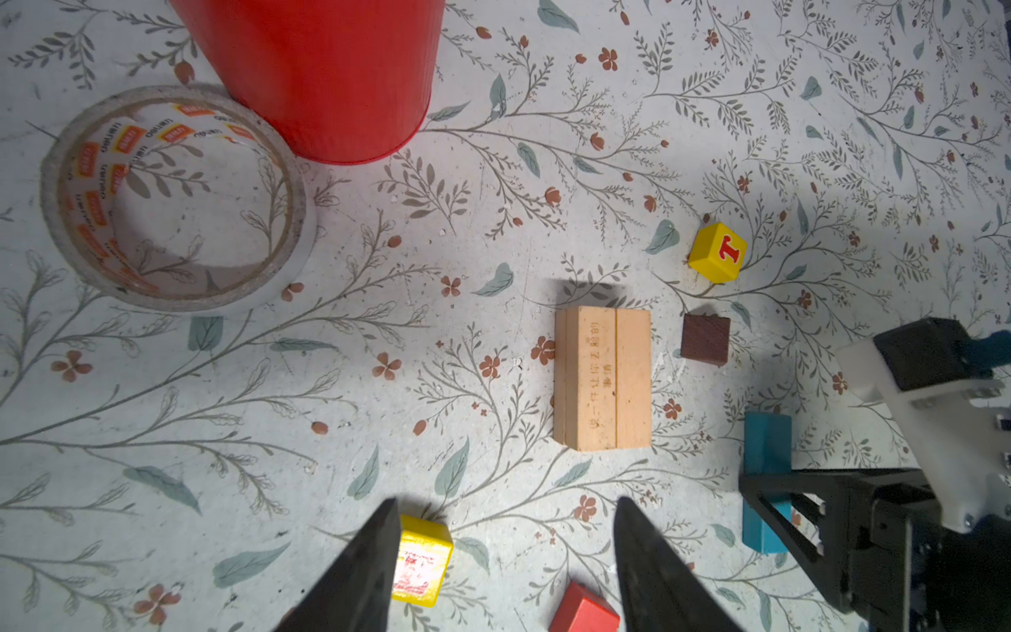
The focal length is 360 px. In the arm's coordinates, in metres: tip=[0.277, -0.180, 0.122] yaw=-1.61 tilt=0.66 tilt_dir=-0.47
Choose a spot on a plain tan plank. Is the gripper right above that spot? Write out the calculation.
Plain tan plank: pixel (633, 321)
Where the gripper would land: (441, 439)
Gap right in the image ≈ 0.107 m
Gap up in the image ≈ 0.061 m
Image right, in the arm's axes = (cos(yaw), sin(yaw)) = (cos(-1.61), sin(-1.61)) = (-0.039, -0.999)
Image up, in the arm's axes = (-sin(yaw), cos(yaw)) = (0.999, -0.039)
Move = gap right × image right + gap up × image up = 0.107 × (-0.039, -0.999) + 0.061 × (0.999, -0.039) = (0.057, -0.109) m
New position = tip + move = (0.277, -0.180) + (0.057, -0.109) = (0.334, -0.289) m
Length of the move = √(0.057² + (-0.109)²) = 0.123 m
Lined up (within 0.02 m)? 0.123 ≥ 0.02, so no
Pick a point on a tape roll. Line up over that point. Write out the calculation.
Tape roll: pixel (180, 214)
Where the gripper would land: (441, 439)
Gap right in the image ≈ -0.125 m
Gap up in the image ≈ 0.106 m
Image right, in the arm's axes = (cos(yaw), sin(yaw)) = (cos(-1.61), sin(-1.61)) = (-0.039, -0.999)
Image up, in the arm's axes = (-sin(yaw), cos(yaw)) = (0.999, -0.039)
Move = gap right × image right + gap up × image up = -0.125 × (-0.039, -0.999) + 0.106 × (0.999, -0.039) = (0.111, 0.121) m
New position = tip + move = (0.277, -0.180) + (0.111, 0.121) = (0.388, -0.059) m
Length of the move = √(0.111² + 0.121²) = 0.164 m
Lined up before moving (within 0.02 m)? 0.164 ≥ 0.02, so no
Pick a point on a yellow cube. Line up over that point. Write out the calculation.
Yellow cube: pixel (717, 251)
Where the gripper would land: (441, 439)
Gap right in the image ≈ 0.186 m
Gap up in the image ≈ 0.109 m
Image right, in the arm's axes = (cos(yaw), sin(yaw)) = (cos(-1.61), sin(-1.61)) = (-0.039, -0.999)
Image up, in the arm's axes = (-sin(yaw), cos(yaw)) = (0.999, -0.039)
Move = gap right × image right + gap up × image up = 0.186 × (-0.039, -0.999) + 0.109 × (0.999, -0.039) = (0.102, -0.190) m
New position = tip + move = (0.277, -0.180) + (0.102, -0.190) = (0.379, -0.370) m
Length of the move = √(0.102² + (-0.190)²) = 0.216 m
Lined up before moving (within 0.02 m)? 0.216 ≥ 0.02, so no
